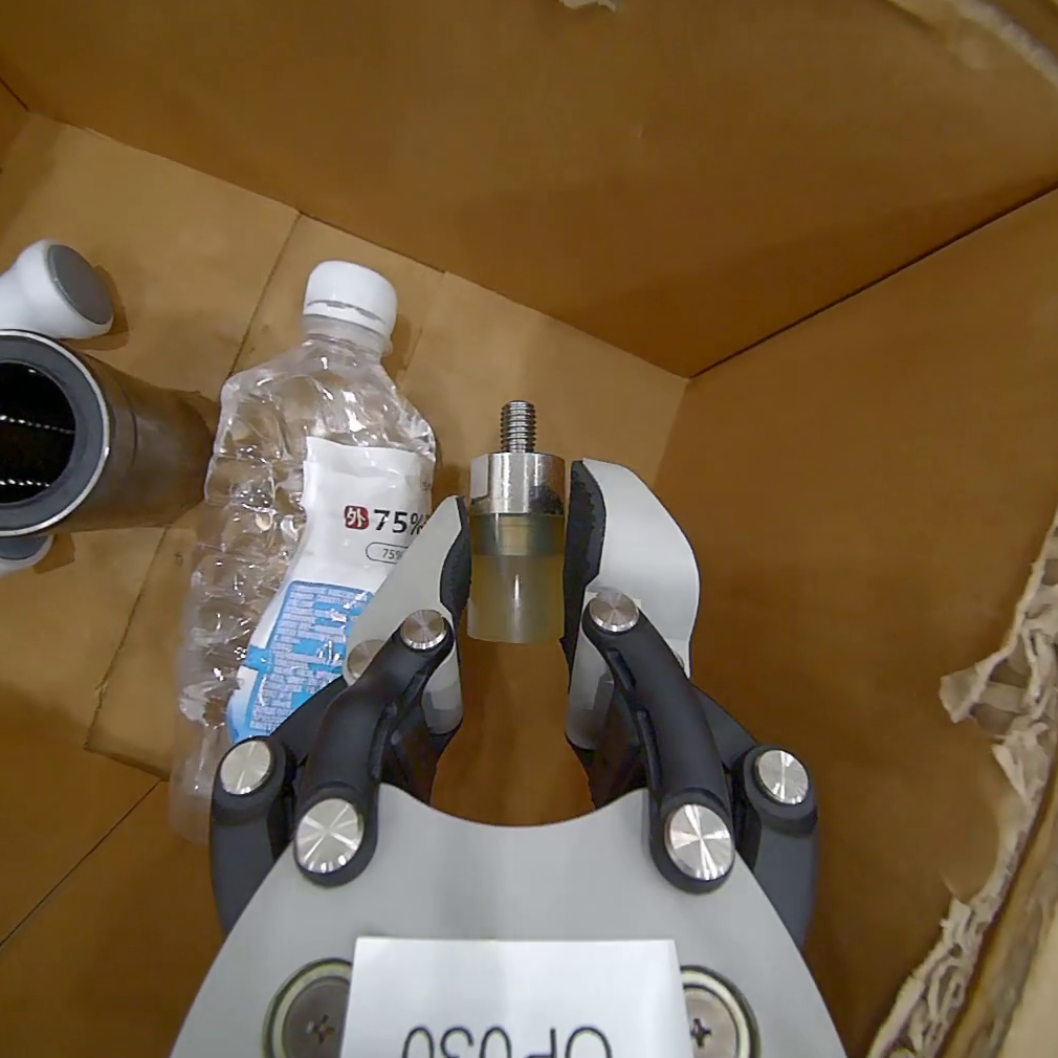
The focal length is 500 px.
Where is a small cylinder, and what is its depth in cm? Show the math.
Location: (21, 434)
Endpoints: (58, 343), (58, 529)
Apparent size = 529 - 343 = 186 px
Real size ≈ 4.7 cm
Depth = focal length * real size / apparent size = 500 * 4.7 / 186 = 12.6 cm
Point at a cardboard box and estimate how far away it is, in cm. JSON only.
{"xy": [863, 254], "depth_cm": 11.9}
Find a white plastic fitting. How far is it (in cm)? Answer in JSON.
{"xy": [53, 295], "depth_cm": 15.5}
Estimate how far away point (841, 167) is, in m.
0.097
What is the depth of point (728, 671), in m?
0.141
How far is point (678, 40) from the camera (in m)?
0.084
